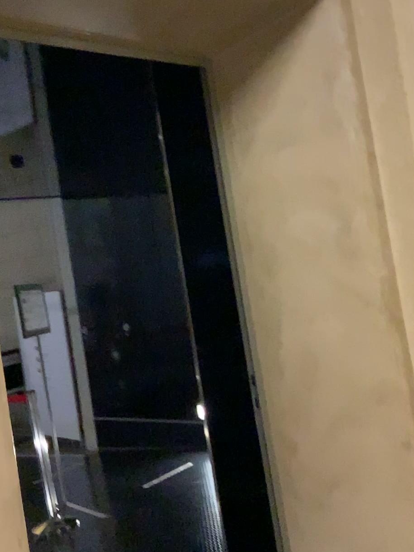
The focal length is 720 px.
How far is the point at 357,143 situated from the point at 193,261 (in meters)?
0.95

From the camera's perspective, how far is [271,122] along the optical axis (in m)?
3.11

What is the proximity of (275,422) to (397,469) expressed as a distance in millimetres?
548

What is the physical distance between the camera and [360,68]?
117 inches

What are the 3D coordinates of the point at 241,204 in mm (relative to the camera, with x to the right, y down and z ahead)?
(154, -321, 3217)

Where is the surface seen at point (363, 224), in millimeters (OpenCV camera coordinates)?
(654, -214, 2995)

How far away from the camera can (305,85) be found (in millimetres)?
3023

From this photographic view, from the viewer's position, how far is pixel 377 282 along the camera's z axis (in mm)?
2990

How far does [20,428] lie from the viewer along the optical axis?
1.67 meters

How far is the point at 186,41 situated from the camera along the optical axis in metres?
2.92

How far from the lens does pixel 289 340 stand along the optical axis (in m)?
3.18

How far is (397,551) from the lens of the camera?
10.1 feet

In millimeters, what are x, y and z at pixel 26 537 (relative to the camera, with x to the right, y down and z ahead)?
(-393, 570, 1638)

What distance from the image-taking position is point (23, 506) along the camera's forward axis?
165cm
